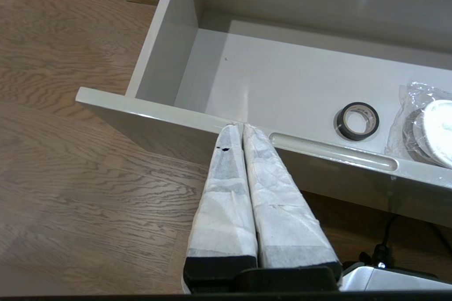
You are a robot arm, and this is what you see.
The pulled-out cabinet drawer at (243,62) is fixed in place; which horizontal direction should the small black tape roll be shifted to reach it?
left
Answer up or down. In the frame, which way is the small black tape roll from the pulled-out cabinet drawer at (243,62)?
down
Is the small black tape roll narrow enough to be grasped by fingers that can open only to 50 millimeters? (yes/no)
No.
